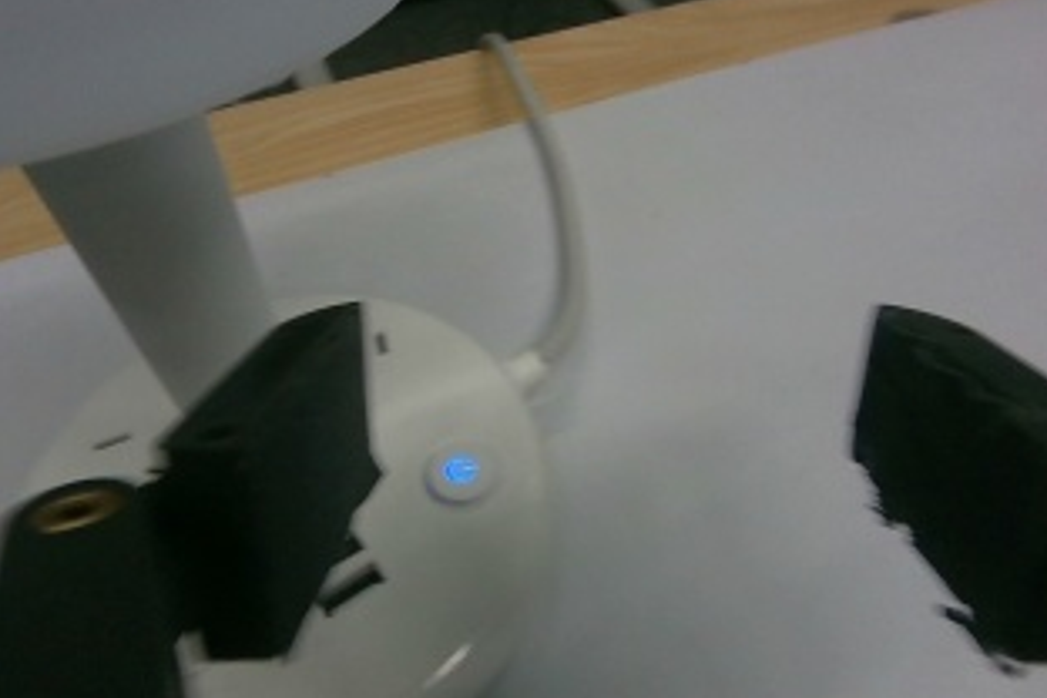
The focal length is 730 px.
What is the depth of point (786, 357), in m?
0.227
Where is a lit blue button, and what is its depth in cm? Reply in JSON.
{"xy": [454, 471], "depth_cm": 16.5}
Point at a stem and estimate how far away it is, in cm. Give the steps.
Pixel: (159, 270)
Edge pixels: (102, 288), (232, 204)
Span in pixels = √((232 − 102)² + (288 − 204)²) = 155 px
Real span ≈ 2.2 cm
Depth = focal length × real span ÷ span in pixels = 730 × 2.2 ÷ 155 = 10.4 cm
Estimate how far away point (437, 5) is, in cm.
159.1
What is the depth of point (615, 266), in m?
0.251
